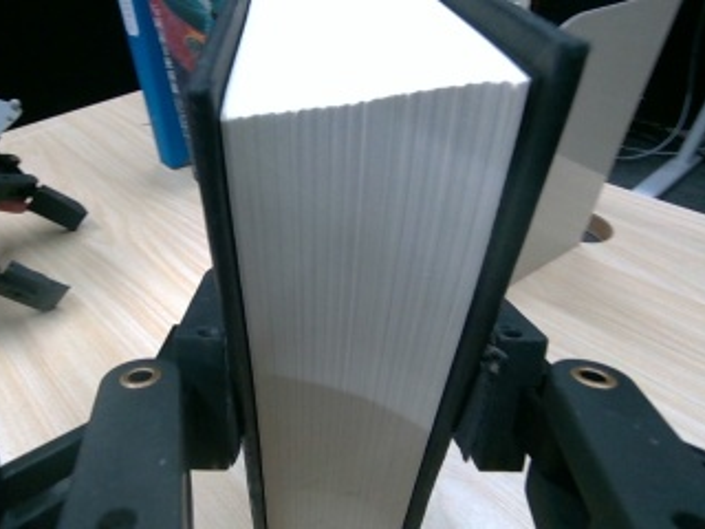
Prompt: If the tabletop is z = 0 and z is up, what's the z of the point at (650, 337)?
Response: Its height is 0.0 centimeters.

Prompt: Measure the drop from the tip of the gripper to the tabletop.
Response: The tips are 14.8 centimeters up.

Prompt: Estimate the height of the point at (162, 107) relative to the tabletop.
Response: It's 6.2 centimeters up.

